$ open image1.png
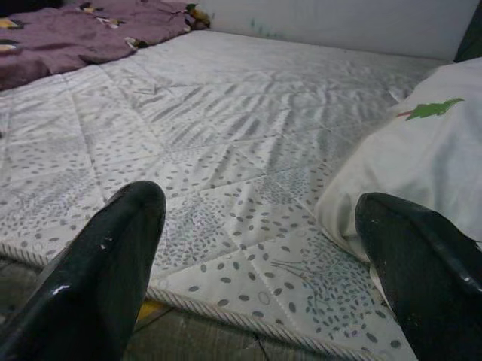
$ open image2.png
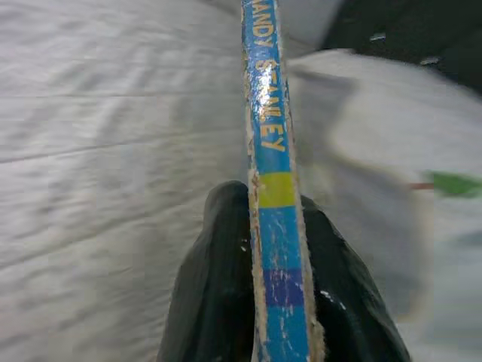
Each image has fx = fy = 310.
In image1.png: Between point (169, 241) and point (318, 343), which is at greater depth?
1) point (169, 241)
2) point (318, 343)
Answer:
1) point (169, 241)
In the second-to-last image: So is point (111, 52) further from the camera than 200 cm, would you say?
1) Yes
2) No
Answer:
2) No
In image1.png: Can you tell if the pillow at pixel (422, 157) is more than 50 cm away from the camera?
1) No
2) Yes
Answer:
1) No
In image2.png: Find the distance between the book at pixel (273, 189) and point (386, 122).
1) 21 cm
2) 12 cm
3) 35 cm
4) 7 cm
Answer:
3) 35 cm
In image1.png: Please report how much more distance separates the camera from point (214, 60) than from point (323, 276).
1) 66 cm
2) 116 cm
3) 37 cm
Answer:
1) 66 cm
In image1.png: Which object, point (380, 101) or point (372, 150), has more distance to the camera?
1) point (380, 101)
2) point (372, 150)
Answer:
1) point (380, 101)
